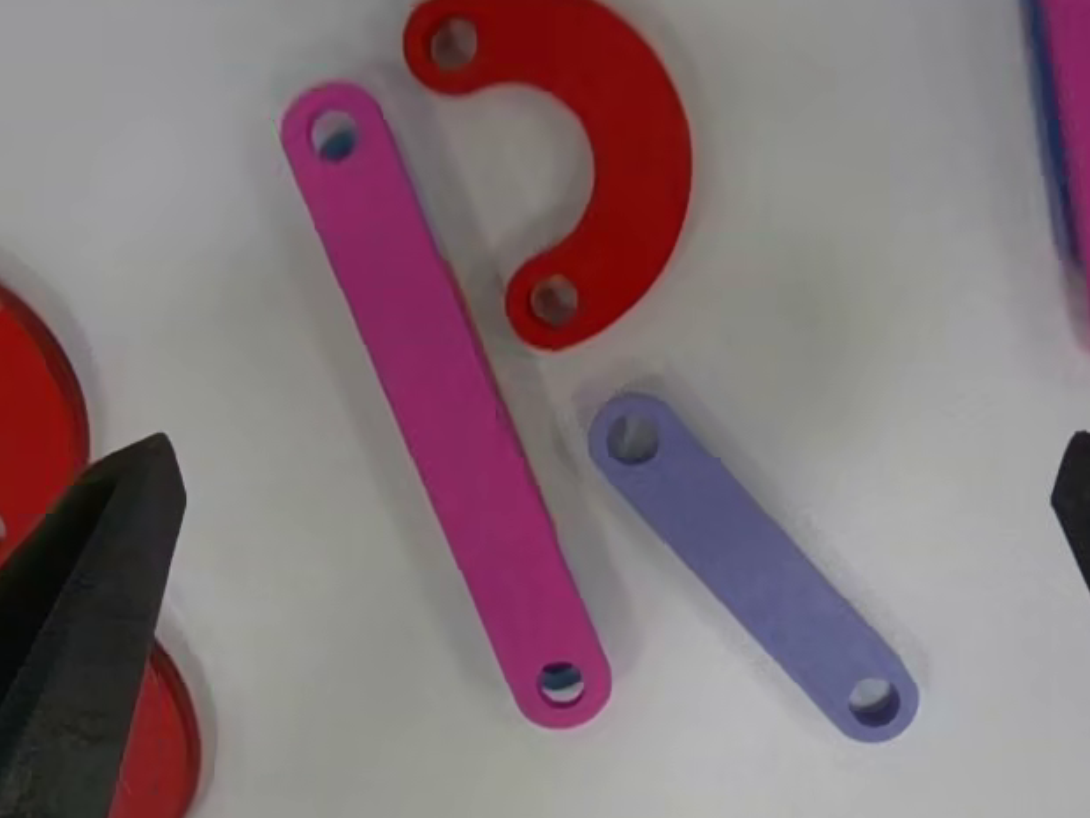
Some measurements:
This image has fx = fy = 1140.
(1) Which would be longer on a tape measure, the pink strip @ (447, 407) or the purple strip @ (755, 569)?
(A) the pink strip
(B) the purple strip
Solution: (A)
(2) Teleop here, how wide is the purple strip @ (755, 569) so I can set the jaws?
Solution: 2 centimeters
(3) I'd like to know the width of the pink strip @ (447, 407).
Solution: 2 centimeters
